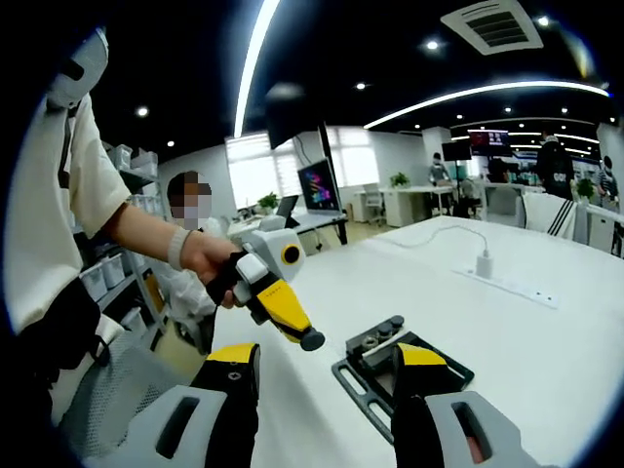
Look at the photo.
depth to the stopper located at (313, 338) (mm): 133
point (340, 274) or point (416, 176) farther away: point (416, 176)
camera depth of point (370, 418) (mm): 164
